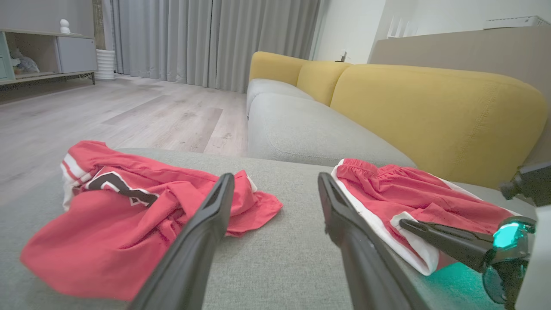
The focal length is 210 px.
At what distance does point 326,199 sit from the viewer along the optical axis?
91mm

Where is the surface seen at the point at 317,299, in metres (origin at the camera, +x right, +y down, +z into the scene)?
(0.038, 0.123, 0.188)

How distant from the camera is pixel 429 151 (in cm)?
74.4

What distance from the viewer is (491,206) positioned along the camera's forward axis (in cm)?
32.3

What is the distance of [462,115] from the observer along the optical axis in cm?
64.9

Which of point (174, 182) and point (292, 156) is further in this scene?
point (292, 156)

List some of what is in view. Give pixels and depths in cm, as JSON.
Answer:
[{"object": "crumpled red jersey", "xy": [128, 203], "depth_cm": 20.8}]

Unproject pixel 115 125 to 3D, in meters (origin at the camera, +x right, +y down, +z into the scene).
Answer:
(-1.090, -0.268, 1.398)

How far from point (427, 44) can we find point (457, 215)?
130.9cm

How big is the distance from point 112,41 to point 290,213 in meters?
4.065

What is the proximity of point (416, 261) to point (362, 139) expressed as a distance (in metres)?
0.611

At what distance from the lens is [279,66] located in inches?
104.12

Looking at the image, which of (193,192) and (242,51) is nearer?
(193,192)

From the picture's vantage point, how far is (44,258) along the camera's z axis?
146 millimetres

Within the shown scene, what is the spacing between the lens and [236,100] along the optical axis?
284.5 cm

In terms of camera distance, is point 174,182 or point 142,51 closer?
point 174,182

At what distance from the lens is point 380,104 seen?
3.437ft

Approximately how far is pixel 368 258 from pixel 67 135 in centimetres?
164.9
